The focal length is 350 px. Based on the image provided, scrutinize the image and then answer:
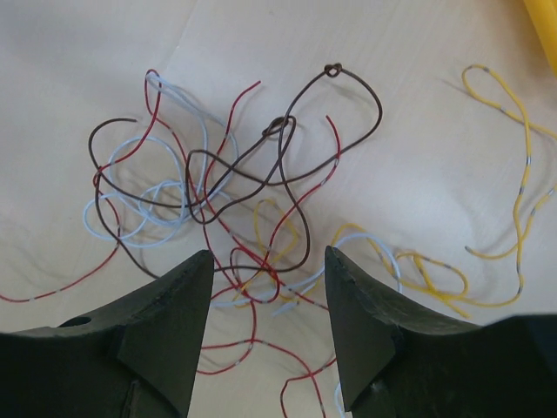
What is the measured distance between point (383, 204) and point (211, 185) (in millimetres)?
106

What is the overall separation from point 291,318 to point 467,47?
0.613ft

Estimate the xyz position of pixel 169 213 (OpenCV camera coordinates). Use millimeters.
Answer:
(-72, 1, 224)

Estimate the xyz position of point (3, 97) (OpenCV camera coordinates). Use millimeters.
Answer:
(-196, -81, 242)

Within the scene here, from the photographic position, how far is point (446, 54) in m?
0.191

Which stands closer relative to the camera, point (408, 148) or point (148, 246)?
point (408, 148)

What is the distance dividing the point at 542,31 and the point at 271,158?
149 millimetres

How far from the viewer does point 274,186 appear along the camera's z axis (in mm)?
212

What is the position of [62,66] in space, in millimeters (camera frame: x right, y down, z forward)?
(-149, -99, 233)

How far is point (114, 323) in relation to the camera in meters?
0.072

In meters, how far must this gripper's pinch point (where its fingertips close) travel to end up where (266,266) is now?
0.068

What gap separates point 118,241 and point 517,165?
0.816ft

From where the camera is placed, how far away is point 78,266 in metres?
0.239

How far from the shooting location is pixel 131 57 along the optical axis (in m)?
0.224

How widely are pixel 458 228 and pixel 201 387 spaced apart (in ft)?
0.625

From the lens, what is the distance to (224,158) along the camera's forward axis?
0.710ft

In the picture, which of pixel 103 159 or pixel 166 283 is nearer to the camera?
pixel 166 283

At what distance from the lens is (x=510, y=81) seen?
0.186 m

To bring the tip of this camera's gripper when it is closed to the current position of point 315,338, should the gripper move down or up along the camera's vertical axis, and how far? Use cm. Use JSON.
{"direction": "down", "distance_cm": 5.9}

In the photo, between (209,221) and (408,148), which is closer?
(408,148)

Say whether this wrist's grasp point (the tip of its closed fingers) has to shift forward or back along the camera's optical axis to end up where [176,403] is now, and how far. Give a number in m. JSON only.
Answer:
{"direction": "back", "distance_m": 0.055}

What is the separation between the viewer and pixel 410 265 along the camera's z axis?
20.1 centimetres

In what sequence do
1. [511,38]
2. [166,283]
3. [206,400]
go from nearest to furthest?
[166,283] < [511,38] < [206,400]

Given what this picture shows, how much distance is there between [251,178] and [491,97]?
0.144 meters

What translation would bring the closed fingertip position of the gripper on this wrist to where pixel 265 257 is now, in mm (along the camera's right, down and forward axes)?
(-4, 9, 66)

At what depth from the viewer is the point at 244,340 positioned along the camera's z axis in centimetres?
22.0

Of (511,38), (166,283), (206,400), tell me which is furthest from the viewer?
(206,400)
